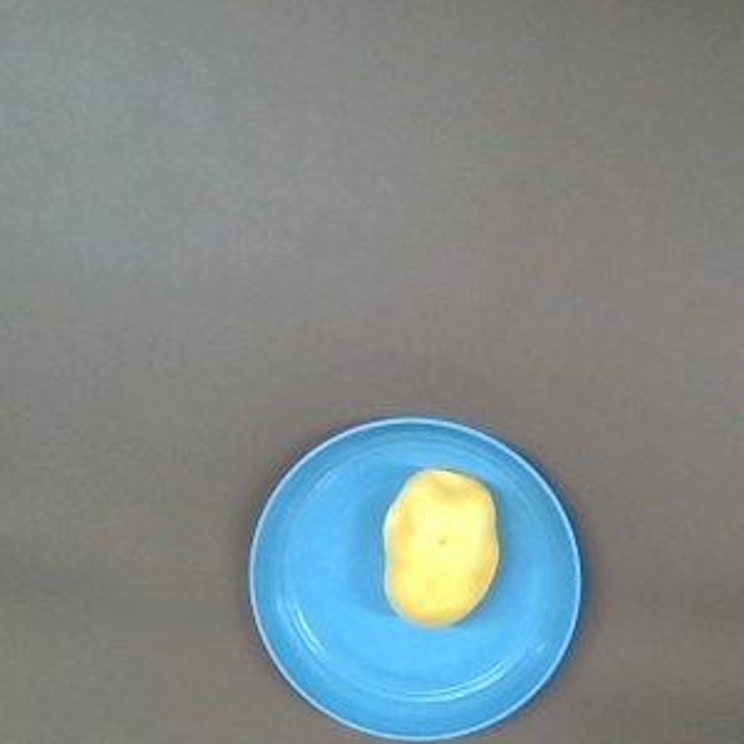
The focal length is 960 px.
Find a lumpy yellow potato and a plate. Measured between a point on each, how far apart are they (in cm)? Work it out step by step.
Lumpy yellow potato: at (442, 541), depth ~ 53.9 cm
Plate: at (393, 678), depth ~ 60.2 cm
Difference across the image ~ 9.5 cm
Depth difference = 60.2 - 53.9 = 6.3 cm
Total distance = sqrt(difference across the image**2 + depth difference**2) = sqrt(9.5**2 + 6.3**2) = 11.4 cm
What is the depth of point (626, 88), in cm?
54.7
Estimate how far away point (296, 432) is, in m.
0.586
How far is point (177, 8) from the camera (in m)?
0.548
